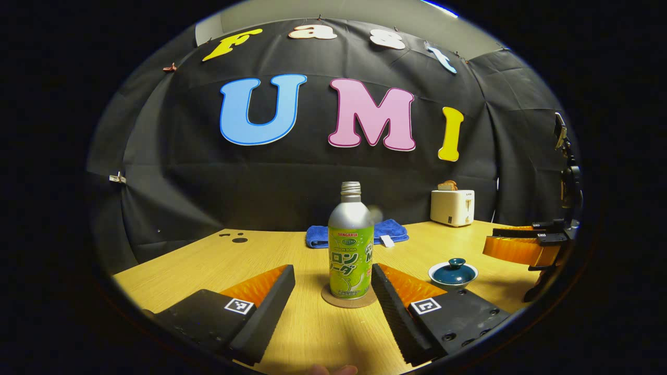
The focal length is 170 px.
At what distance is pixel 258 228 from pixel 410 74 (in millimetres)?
983

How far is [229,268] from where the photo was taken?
259mm

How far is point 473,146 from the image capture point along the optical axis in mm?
678

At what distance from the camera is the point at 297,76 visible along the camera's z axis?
0.448 meters

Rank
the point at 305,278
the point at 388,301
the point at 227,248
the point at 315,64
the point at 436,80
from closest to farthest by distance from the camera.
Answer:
the point at 388,301 < the point at 305,278 < the point at 227,248 < the point at 315,64 < the point at 436,80

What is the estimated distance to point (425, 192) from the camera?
2.187 feet

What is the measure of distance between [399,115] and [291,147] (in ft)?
1.391

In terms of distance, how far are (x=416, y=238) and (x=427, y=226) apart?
0.616 feet

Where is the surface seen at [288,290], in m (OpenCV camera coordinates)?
(-0.040, 0.094, 0.112)

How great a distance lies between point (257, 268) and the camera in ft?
0.926

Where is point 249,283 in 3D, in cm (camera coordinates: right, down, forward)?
(-6.5, 7.8, 9.5)

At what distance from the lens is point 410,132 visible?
58.1cm

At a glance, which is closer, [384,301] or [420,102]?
[384,301]

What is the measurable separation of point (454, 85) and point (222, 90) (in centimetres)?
112.1

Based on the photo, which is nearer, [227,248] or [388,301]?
[388,301]

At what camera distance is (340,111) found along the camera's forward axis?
51.3 cm

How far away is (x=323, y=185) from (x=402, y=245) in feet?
1.079

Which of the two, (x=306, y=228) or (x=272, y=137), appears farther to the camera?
(x=306, y=228)

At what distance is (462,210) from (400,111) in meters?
0.515

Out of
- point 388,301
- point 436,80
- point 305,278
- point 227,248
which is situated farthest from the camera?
point 436,80

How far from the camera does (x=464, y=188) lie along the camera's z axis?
714 mm

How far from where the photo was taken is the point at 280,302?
3.51 inches

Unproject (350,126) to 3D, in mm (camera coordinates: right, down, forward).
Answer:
(44, -247, 530)
